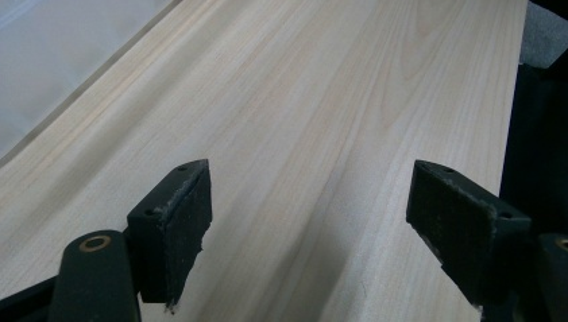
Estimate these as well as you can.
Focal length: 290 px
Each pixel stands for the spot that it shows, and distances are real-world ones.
As the crow flies, the point at [409, 282] to the point at [447, 125] is 9 cm.
From where the picture was taken, the point at [409, 282] is about 13 cm away.
Straight-line distance, the point at [418, 305] to the point at [116, 224]: 13 cm.
